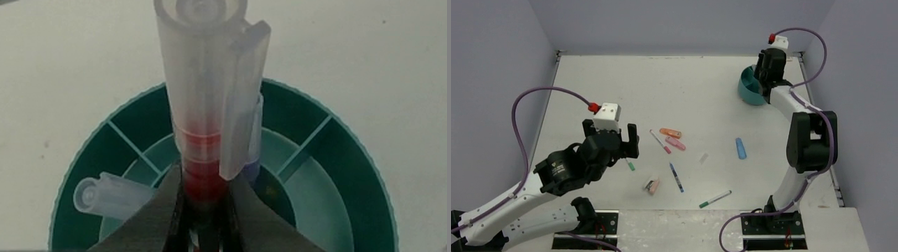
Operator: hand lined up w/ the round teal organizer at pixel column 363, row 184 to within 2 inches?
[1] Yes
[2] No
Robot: 2
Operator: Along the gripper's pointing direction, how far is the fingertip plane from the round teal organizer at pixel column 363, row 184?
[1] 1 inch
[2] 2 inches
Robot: 1
